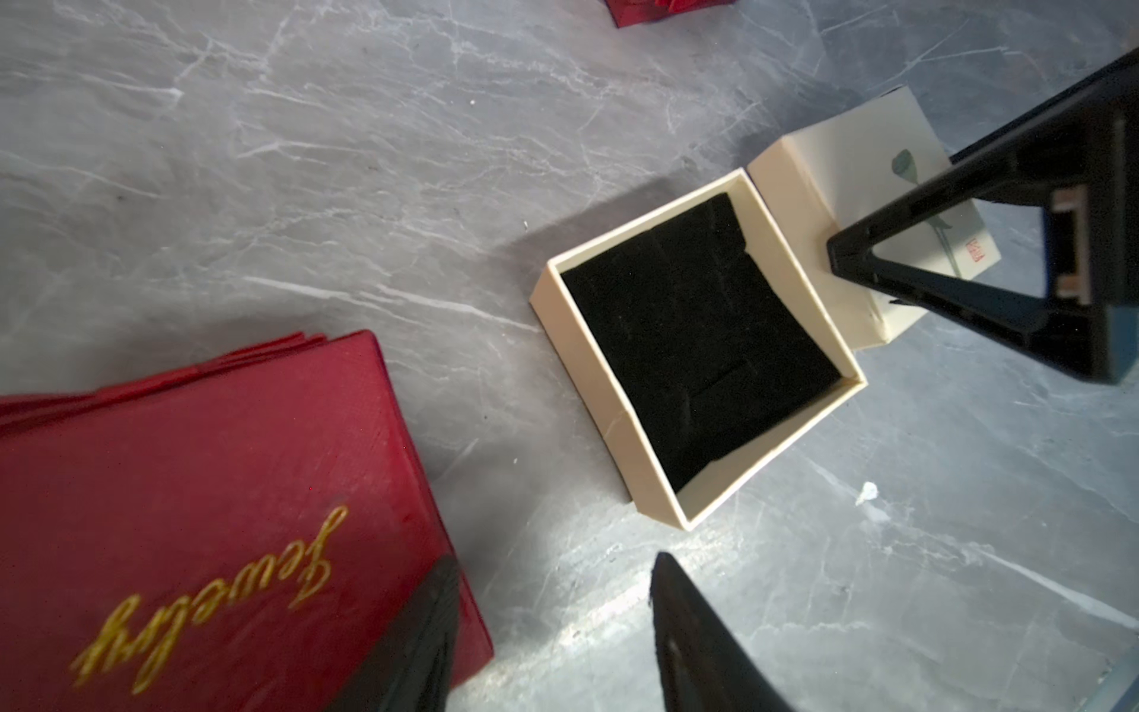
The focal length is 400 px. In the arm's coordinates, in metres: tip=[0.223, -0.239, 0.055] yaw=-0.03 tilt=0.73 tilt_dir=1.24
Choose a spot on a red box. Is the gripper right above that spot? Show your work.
Red box: at (215, 493)
Spot straight below the gripper: (524, 536)
Error right in the image ≈ -0.076 m
Error up in the image ≈ 0.019 m
Image right, in the arm's axes = (cos(yaw), sin(yaw)) = (cos(-0.03), sin(-0.03)) = (1.000, -0.030)
Image up, in the arm's axes = (-sin(yaw), cos(yaw)) = (0.030, 1.000)
Move = error right × image right + error up × image up = -0.076 × (1.000, -0.030) + 0.019 × (0.030, 1.000) = (-0.075, 0.021) m
Target = tip + move = (0.223, -0.239) + (-0.075, 0.021) = (0.148, -0.218) m
Distance to move = √((-0.075)² + 0.021²) = 0.078 m
Lined up (within 0.02 m)? 0.078 ≥ 0.02, so no
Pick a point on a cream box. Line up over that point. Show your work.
Cream box: at (594, 394)
Spot straight below the gripper: (524, 536)
Error right in the image ≈ 0.020 m
Error up in the image ≈ 0.045 m
Image right, in the arm's axes = (cos(yaw), sin(yaw)) = (cos(-0.03), sin(-0.03)) = (1.000, -0.030)
Image up, in the arm's axes = (-sin(yaw), cos(yaw)) = (0.030, 1.000)
Move = error right × image right + error up × image up = 0.020 × (1.000, -0.030) + 0.045 × (0.030, 1.000) = (0.021, 0.044) m
Target = tip + move = (0.223, -0.239) + (0.021, 0.044) = (0.244, -0.195) m
Distance to move = √(0.021² + 0.044²) = 0.049 m
Lined up before the move (within 0.02 m)? 0.049 ≥ 0.02, so no
